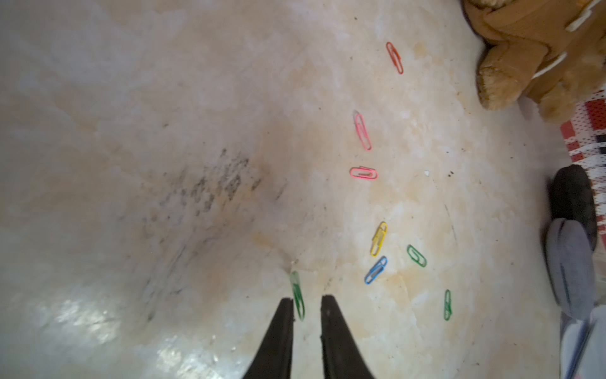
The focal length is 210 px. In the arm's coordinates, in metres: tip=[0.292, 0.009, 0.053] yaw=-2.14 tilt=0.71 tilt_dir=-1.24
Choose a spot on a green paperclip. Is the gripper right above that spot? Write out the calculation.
Green paperclip: at (295, 282)
Going straight down, the gripper lands at: (273, 277)
Error right in the picture ≈ 0.015 m
Error up in the picture ≈ -0.006 m
Picture right, in the arm's axes = (cos(yaw), sin(yaw)) = (cos(-2.14), sin(-2.14)) = (-0.539, -0.842)
Picture up, in the arm's axes = (-sin(yaw), cos(yaw)) = (0.842, -0.539)
Move = error right × picture right + error up × picture up = 0.015 × (-0.539, -0.842) + (-0.006) × (0.842, -0.539) = (-0.013, -0.009) m
Goal = tip + move = (0.292, 0.009) + (-0.013, -0.009) = (0.279, 0.000) m
Distance to move = √((-0.013)² + (-0.009)²) = 0.016 m
Lined up (within 0.02 m)? 0.016 < 0.02, so yes
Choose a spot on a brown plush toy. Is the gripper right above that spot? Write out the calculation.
Brown plush toy: at (543, 61)
Going straight down, the gripper lands at: (273, 277)
Error right in the picture ≈ 0.293 m
Error up in the picture ≈ 0.188 m
Picture right, in the arm's axes = (cos(yaw), sin(yaw)) = (cos(-2.14), sin(-2.14)) = (-0.539, -0.842)
Picture up, in the arm's axes = (-sin(yaw), cos(yaw)) = (0.842, -0.539)
Move = error right × picture right + error up × picture up = 0.293 × (-0.539, -0.842) + 0.188 × (0.842, -0.539) = (0.000, -0.348) m
Goal = tip + move = (0.292, 0.009) + (0.000, -0.348) = (0.292, -0.339) m
Distance to move = √(0.000² + (-0.348)²) = 0.348 m
Lined up (within 0.02 m)? 0.348 ≥ 0.02, so no
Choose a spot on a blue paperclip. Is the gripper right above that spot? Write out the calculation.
Blue paperclip: at (377, 269)
Going straight down, the gripper lands at: (273, 277)
Error right in the picture ≈ 0.089 m
Error up in the picture ≈ -0.007 m (measured parallel to the ground, though from here the point appears above the landing spot)
Picture right, in the arm's axes = (cos(yaw), sin(yaw)) = (cos(-2.14), sin(-2.14)) = (-0.539, -0.842)
Picture up, in the arm's axes = (-sin(yaw), cos(yaw)) = (0.842, -0.539)
Move = error right × picture right + error up × picture up = 0.089 × (-0.539, -0.842) + (-0.007) × (0.842, -0.539) = (-0.054, -0.071) m
Goal = tip + move = (0.292, 0.009) + (-0.054, -0.071) = (0.238, -0.062) m
Distance to move = √((-0.054)² + (-0.071)²) = 0.089 m
Lined up (within 0.02 m)? 0.089 ≥ 0.02, so no
